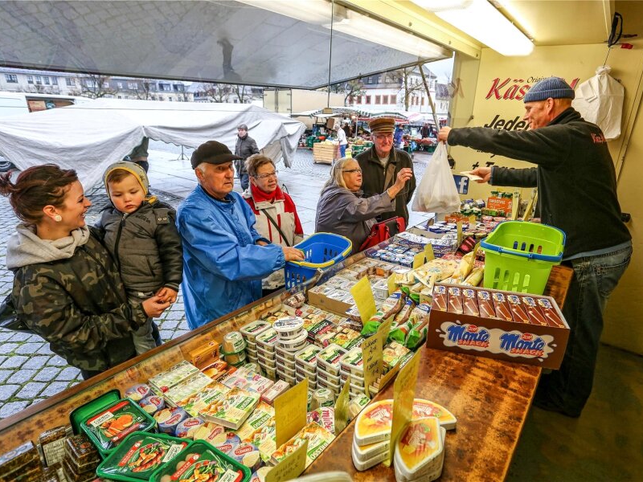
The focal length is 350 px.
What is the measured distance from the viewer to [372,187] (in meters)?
3.82

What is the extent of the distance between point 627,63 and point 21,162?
9.09 m

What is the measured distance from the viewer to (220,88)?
421 centimetres

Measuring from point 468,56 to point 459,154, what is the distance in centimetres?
123

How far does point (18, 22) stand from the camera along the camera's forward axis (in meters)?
1.79

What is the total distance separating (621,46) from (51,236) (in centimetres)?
501

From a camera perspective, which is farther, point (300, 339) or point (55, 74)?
point (55, 74)

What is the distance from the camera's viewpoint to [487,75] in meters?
4.46

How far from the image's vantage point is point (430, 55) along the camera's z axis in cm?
442

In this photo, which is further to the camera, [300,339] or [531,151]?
[531,151]

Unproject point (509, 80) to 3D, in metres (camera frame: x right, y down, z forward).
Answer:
(2.34, -1.98, 4.29)

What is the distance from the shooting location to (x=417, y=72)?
6.50 m

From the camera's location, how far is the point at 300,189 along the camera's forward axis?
38.1 feet

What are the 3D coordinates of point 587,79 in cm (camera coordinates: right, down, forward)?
(290, -176, 376)

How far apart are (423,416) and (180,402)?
900 mm

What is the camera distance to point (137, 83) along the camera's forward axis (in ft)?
9.73

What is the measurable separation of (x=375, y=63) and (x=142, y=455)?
4770 mm

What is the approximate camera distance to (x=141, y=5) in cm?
210

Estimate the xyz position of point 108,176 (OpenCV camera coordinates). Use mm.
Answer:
(-1216, -370, 2064)

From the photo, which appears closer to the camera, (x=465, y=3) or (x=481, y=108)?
(x=465, y=3)

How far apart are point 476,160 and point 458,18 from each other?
2.38 metres

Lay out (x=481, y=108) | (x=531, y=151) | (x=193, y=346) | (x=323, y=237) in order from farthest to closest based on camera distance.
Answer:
(x=481, y=108) > (x=323, y=237) > (x=531, y=151) > (x=193, y=346)

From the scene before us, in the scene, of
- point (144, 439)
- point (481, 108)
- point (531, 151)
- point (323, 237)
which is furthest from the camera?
point (481, 108)
